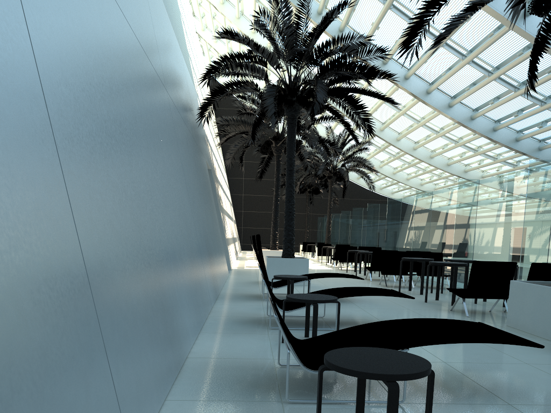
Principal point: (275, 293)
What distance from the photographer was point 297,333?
5634 millimetres

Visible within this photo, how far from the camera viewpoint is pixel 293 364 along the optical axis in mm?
4242

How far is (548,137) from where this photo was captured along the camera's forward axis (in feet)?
56.3

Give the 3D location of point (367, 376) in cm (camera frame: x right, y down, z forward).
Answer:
(44, 39, 223)

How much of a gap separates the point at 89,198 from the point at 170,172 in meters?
3.30

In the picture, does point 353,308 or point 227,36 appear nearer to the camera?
point 353,308

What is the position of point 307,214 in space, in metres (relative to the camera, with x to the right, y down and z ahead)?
(2.24, -5.57, 32.86)

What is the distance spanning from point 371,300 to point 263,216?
27681 millimetres

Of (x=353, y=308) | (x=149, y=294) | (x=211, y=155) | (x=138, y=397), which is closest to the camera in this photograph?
(x=138, y=397)

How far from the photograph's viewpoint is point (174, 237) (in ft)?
16.3

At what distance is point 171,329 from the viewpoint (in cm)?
388

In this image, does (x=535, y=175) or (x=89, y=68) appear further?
(x=535, y=175)

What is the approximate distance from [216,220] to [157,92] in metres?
6.58

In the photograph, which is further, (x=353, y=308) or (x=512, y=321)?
(x=353, y=308)

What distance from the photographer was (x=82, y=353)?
196 centimetres

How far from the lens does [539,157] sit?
17595mm

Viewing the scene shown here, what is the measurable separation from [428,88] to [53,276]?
59.4 feet

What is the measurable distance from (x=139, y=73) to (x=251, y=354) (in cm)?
305

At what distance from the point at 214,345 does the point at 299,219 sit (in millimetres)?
31861

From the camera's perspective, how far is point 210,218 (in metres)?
10.6

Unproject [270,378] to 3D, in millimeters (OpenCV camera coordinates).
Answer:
(-37, 687, 3786)

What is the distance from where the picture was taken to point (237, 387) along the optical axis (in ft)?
11.6

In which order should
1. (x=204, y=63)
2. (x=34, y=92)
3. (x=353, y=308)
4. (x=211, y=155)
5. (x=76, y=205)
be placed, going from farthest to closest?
(x=204, y=63), (x=211, y=155), (x=353, y=308), (x=76, y=205), (x=34, y=92)
